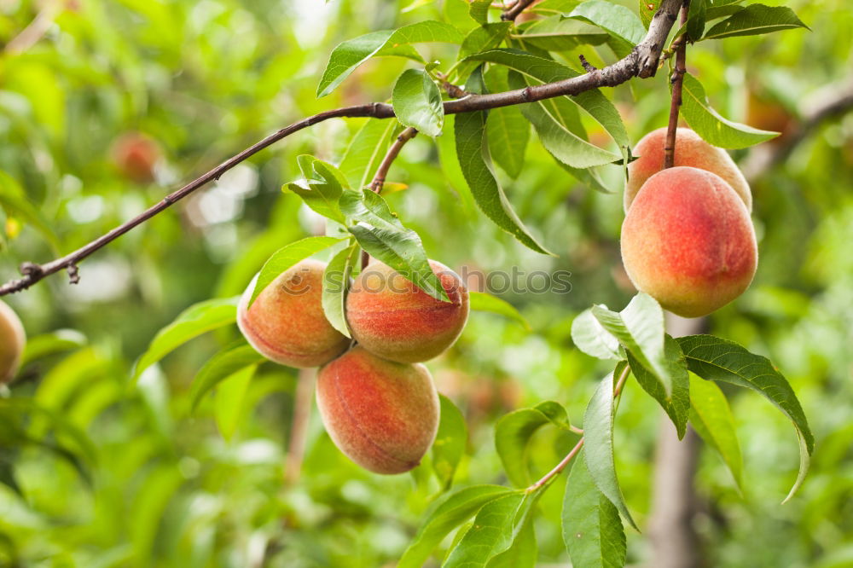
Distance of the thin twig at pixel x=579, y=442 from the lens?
508 mm.
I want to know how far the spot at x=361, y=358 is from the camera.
548 mm.
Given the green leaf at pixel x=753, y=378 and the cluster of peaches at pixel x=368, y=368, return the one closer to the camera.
The green leaf.
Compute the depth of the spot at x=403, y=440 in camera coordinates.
540 mm.
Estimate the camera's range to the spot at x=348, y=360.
551 mm.
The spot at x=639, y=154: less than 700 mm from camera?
Yes.
